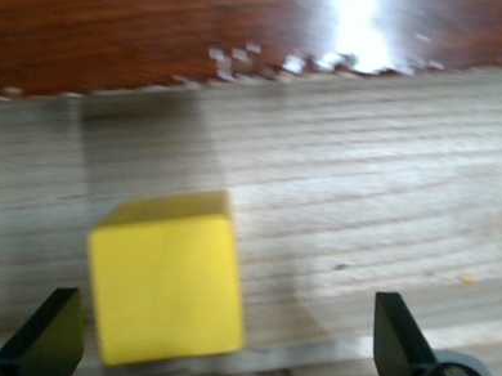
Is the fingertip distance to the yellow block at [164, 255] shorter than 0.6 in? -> Nope.
